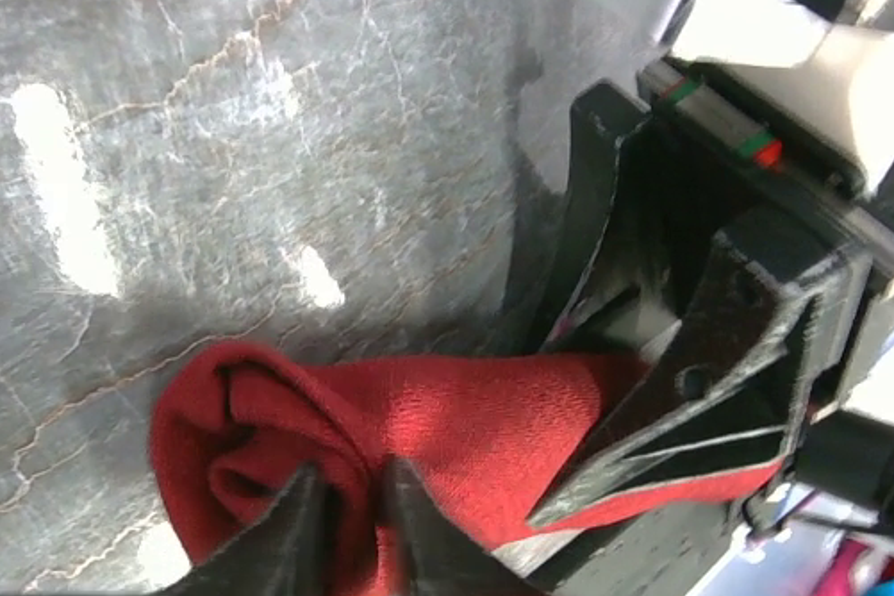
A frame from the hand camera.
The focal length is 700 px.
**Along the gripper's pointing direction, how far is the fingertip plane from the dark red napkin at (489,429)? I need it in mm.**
23 mm

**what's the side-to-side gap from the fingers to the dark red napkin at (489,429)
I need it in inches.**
right 1.3 in

